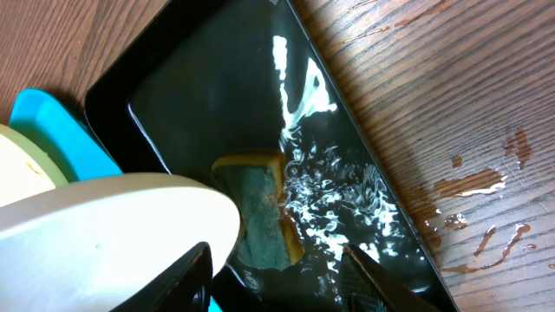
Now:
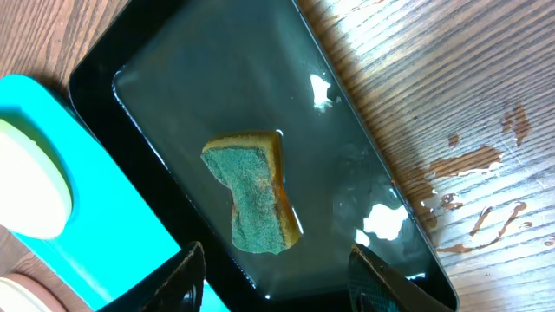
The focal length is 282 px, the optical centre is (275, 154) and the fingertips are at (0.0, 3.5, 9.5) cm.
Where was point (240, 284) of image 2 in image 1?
[245, 298]
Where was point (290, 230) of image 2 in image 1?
[294, 246]
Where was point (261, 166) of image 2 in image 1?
[268, 184]
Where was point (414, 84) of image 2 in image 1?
[418, 108]
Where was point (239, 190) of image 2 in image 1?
[247, 207]
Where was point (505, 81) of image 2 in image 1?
[506, 106]
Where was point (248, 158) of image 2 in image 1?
[256, 176]
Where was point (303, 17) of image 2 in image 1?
[312, 44]
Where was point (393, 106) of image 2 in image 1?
[398, 128]
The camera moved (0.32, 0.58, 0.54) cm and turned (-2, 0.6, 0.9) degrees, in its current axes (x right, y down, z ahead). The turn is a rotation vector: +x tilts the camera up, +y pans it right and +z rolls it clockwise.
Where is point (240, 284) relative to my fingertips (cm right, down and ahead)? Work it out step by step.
Same point in image 1: (245, 298)
Lens distortion: small
With the camera's turn undone = (245, 298) rotated by (2, -0.6, -0.9) degrees = (245, 286)
Disparity in x = 245 − 240 = 5 px, too small to triangulate
Depth by eye ≈ 27.6 cm
Right of the camera = (x − centre x) × depth / focal length = (240 − 275) × 27.6 / 282 = -3.4 cm
Down from the camera = (y − centre y) × depth / focal length = (284 − 154) × 27.6 / 282 = 12.7 cm
Offset = (right, down, depth) − fingertips = (-3.4, 12.7, 27.6) − (0.0, 3.5, 9.5) = (-3.4, 9.2, 18.1) cm
Between the fingers? no
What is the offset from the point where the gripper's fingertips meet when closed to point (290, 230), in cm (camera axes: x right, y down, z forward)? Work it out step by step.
Same point in image 1: (294, 246)
Lens distortion: small
With the camera's turn undone = (294, 246) rotated by (2, -0.6, -0.9) degrees = (292, 235)
Disparity in y = 235 − 230 = 5 px, too small to triangulate
Depth by eye ≈ 21.8 cm
Right of the camera = (x − centre x) × depth / focal length = (290 − 275) × 21.8 / 282 = 1.2 cm
Down from the camera = (y − centre y) × depth / focal length = (230 − 154) × 21.8 / 282 = 5.9 cm
Offset = (right, down, depth) − fingertips = (1.2, 5.9, 21.8) − (0.0, 3.5, 9.5) = (1.2, 2.4, 12.3) cm
Between the fingers? no
